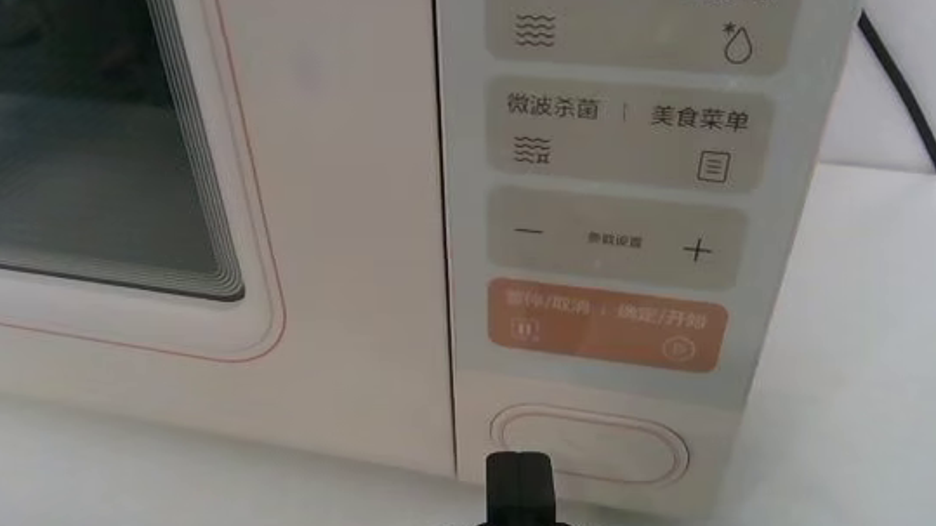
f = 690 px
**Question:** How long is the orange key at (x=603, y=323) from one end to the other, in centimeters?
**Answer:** About 5.8 centimeters.

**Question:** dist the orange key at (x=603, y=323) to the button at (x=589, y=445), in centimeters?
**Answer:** About 4.6 centimeters.

